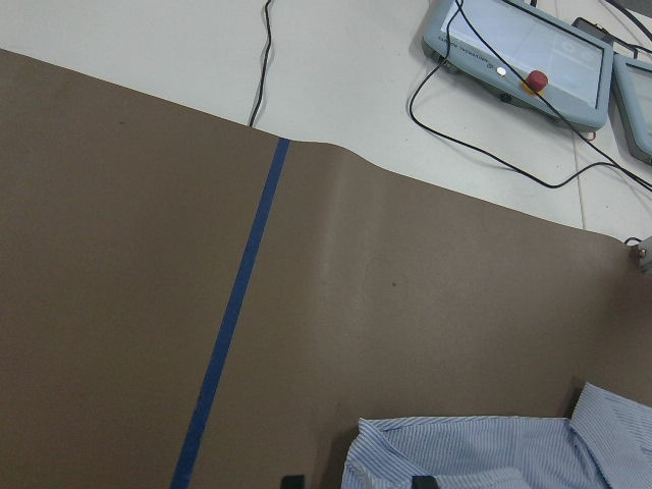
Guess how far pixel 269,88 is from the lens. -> About 606 millimetres.
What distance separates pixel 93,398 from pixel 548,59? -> About 769 millimetres.
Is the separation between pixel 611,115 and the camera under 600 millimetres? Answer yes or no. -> No.
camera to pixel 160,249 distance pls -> About 354 millimetres.
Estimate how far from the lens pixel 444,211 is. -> About 441 millimetres.
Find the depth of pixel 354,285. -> About 381 millimetres.
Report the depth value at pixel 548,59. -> About 740 millimetres.
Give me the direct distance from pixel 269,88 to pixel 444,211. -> About 299 millimetres.
